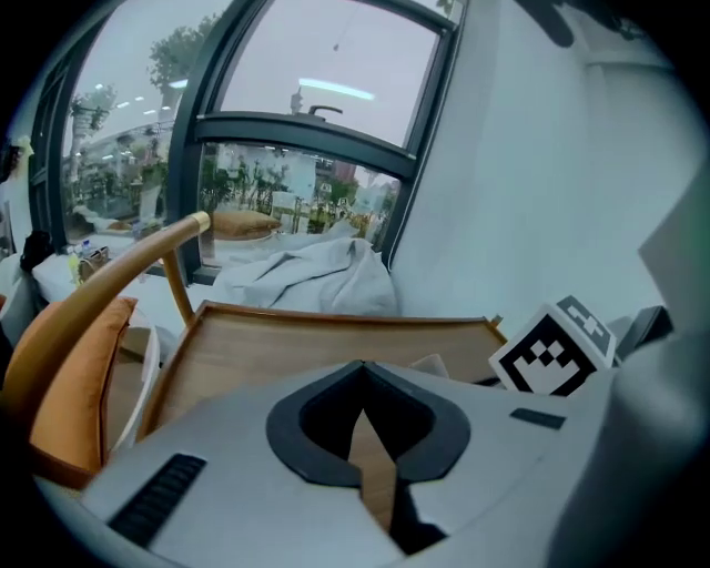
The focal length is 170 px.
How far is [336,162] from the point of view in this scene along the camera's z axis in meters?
0.575

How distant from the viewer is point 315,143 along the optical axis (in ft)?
1.544

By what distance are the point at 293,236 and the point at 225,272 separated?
0.342m

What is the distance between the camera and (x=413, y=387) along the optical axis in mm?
69

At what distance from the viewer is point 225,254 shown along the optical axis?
705 mm

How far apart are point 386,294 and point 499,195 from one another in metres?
0.437

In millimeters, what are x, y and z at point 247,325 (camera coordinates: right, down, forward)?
(-161, 65, 216)

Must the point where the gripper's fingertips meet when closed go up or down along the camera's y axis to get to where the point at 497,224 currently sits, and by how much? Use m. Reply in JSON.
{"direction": "up", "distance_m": 0.209}

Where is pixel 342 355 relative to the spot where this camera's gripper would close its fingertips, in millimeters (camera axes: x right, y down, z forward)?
(-30, 52, 115)

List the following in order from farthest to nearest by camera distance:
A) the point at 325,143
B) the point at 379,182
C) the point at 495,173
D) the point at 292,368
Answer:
the point at 379,182, the point at 325,143, the point at 495,173, the point at 292,368

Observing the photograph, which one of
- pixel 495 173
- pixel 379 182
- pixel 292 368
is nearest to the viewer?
pixel 292 368

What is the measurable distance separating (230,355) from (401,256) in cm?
62.9

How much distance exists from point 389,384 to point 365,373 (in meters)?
0.023

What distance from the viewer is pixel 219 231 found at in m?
0.637

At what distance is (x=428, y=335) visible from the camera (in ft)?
1.006

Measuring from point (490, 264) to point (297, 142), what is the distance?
721 millimetres

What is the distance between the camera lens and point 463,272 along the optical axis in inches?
18.29

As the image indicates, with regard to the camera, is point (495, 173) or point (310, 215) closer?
point (495, 173)

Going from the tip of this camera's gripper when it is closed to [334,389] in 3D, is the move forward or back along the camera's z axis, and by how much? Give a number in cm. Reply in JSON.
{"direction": "back", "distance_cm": 3.8}

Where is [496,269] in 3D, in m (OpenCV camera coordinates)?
(0.380, -0.033, 0.382)

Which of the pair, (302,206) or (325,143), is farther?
(302,206)

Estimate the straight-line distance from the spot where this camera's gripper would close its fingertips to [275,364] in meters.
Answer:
0.144

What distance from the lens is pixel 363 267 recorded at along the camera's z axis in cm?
48.7

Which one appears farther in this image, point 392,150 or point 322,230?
point 322,230

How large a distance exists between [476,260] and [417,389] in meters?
0.494

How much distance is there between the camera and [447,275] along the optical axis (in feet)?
1.661

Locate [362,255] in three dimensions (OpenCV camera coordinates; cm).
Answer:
(1.4, -8.1, 52.5)
